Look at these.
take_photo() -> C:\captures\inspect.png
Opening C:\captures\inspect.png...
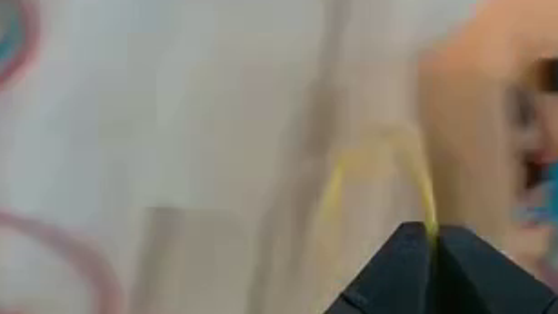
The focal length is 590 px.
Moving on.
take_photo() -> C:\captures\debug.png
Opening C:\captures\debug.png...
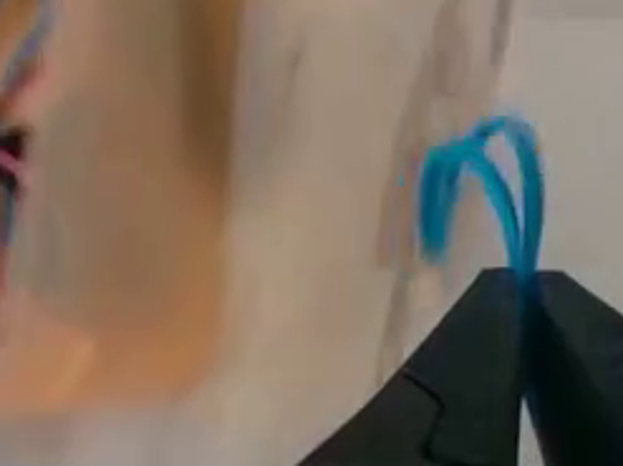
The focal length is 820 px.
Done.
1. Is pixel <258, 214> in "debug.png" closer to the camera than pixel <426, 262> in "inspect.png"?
no
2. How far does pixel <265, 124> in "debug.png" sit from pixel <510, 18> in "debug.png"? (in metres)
0.068 m
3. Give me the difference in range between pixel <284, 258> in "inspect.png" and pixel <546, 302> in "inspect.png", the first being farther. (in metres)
0.169 m
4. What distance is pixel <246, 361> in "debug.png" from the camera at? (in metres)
0.199 m
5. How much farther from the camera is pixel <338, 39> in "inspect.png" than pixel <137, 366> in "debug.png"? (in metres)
0.078 m
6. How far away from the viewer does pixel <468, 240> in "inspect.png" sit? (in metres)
0.093 m
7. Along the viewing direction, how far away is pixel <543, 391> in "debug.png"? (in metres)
0.090 m
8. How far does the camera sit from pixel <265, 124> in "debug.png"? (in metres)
0.213 m
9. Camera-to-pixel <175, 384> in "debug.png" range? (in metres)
0.200 m
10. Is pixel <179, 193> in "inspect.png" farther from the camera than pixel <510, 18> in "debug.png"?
yes
